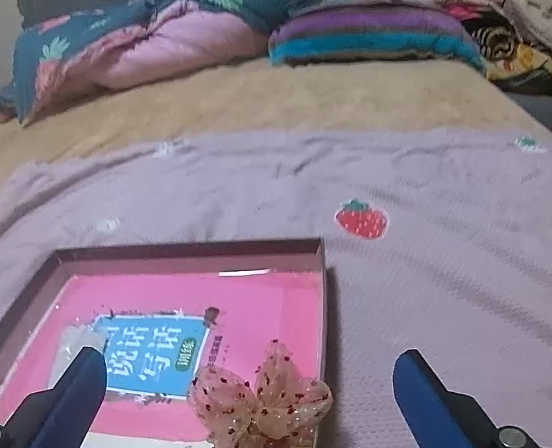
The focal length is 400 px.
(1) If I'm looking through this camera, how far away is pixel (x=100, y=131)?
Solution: Approx. 88.0cm.
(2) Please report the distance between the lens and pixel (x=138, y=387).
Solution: Approx. 28.6cm.
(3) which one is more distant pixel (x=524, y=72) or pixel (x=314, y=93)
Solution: Pixel (x=524, y=72).
